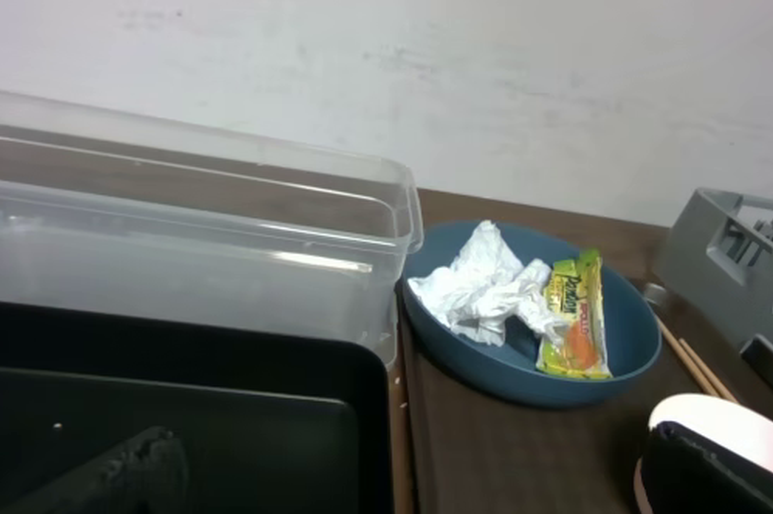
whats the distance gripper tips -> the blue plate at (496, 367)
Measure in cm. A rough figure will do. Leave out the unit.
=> 24
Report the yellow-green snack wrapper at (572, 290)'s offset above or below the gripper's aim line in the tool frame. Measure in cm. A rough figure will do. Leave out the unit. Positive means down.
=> 13
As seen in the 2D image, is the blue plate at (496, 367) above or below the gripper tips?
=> above
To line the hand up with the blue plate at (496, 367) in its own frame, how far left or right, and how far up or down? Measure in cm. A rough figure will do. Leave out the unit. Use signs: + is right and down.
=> 6, 12
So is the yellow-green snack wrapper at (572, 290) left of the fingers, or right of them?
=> right
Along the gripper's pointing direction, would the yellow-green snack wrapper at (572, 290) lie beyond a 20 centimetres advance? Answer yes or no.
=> yes
